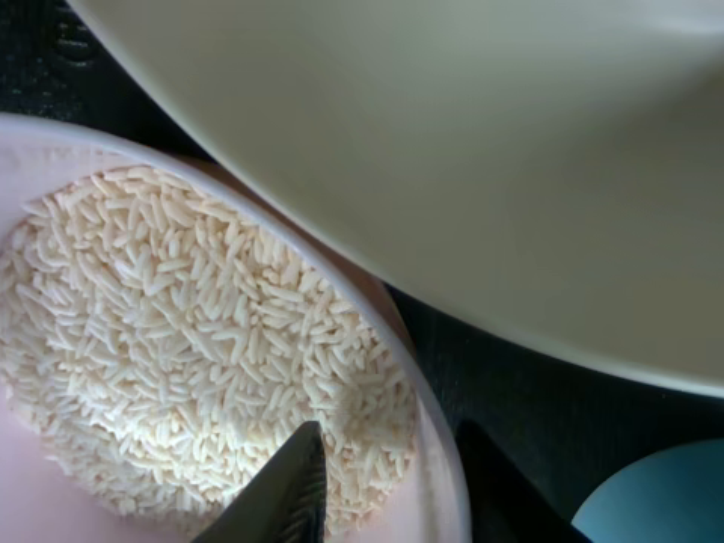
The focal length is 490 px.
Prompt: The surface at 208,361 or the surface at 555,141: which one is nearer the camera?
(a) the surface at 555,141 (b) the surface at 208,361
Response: a

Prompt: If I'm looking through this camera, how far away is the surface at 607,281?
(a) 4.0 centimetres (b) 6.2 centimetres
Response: b

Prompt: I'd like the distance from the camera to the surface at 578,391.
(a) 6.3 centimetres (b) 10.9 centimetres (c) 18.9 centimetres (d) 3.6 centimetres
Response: b

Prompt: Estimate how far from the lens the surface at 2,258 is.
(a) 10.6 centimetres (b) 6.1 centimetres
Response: a

